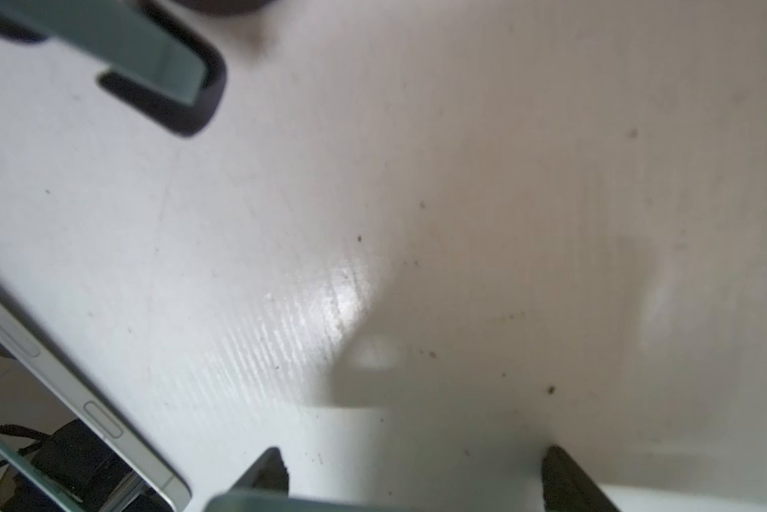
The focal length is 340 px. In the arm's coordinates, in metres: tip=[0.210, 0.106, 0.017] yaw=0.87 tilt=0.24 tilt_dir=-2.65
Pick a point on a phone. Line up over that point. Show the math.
Phone: at (31, 396)
Going straight down, the gripper lands at: (420, 436)
Gap right in the picture ≈ -0.155 m
Gap up in the picture ≈ -0.010 m, after correcting for the viewing angle (in raw pixels, the point is above the landing spot)
Picture right, in the arm's axes = (cos(yaw), sin(yaw)) = (cos(0.87), sin(0.87)) = (0.645, 0.764)
Picture up, in the arm's axes = (-sin(yaw), cos(yaw)) = (-0.764, 0.645)
Move = gap right · picture right + gap up · picture up = -0.155 · (0.645, 0.764) + (-0.010) · (-0.764, 0.645) = (-0.092, -0.125) m
Goal = tip + move = (0.210, 0.106) + (-0.092, -0.125) = (0.118, -0.019) m
Length of the move = √((-0.092)² + (-0.125)²) = 0.155 m
Lined up already (within 0.02 m)? 0.155 ≥ 0.02, so no
